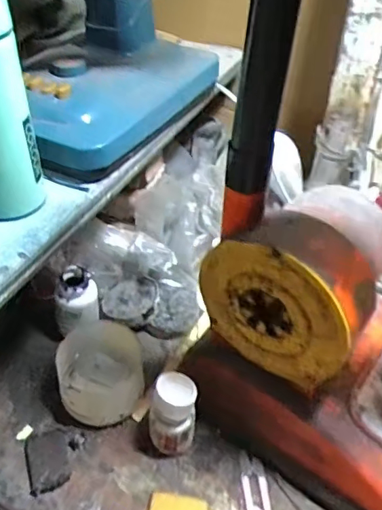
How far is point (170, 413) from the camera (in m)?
0.46
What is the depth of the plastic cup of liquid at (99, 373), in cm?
53.7
